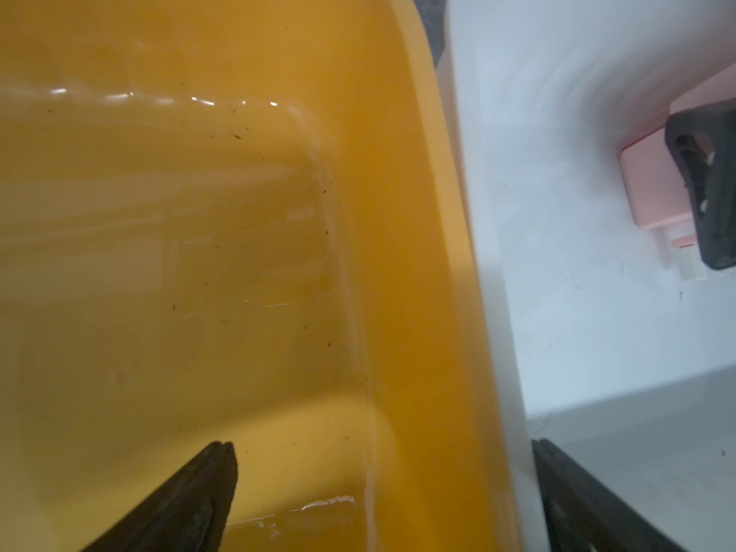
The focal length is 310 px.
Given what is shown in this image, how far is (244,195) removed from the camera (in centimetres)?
13.4

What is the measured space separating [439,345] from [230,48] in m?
0.125

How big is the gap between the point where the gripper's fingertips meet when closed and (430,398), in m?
0.023

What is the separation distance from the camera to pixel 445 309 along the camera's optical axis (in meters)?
0.084

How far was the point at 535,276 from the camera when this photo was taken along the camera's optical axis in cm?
16.6

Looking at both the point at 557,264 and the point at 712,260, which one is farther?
the point at 557,264

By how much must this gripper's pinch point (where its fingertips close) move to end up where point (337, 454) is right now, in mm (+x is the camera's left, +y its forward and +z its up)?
(15, 34, -19)

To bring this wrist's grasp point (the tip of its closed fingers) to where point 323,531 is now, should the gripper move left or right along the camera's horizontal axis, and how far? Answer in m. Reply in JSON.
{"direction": "left", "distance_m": 0.020}

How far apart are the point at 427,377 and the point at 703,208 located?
15.0 cm

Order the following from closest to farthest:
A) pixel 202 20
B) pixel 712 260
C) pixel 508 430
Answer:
pixel 508 430 → pixel 202 20 → pixel 712 260

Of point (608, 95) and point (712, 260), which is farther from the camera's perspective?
point (608, 95)

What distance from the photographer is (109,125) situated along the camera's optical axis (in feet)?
0.409

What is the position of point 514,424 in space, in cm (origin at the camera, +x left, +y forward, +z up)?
(-3.7, 7.6, -3.5)

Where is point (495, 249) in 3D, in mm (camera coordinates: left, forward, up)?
(-35, 83, 7)

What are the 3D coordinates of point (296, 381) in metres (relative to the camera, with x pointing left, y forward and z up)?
(0.030, 0.130, -0.041)

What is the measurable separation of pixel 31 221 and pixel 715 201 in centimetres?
26.2

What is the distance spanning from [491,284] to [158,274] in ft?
0.401

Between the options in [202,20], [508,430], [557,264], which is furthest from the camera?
[557,264]

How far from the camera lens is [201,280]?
12.6 cm

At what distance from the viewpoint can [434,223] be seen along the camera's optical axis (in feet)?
0.277

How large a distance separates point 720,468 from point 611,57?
238mm

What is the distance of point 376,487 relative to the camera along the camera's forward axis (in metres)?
0.129

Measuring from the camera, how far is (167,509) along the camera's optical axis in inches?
2.74

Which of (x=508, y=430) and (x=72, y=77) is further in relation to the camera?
(x=72, y=77)

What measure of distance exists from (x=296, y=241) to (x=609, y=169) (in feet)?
0.646

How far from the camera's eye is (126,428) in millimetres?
114

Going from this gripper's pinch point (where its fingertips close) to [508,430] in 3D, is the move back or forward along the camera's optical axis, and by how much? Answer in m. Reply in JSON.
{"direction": "back", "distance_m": 0.019}
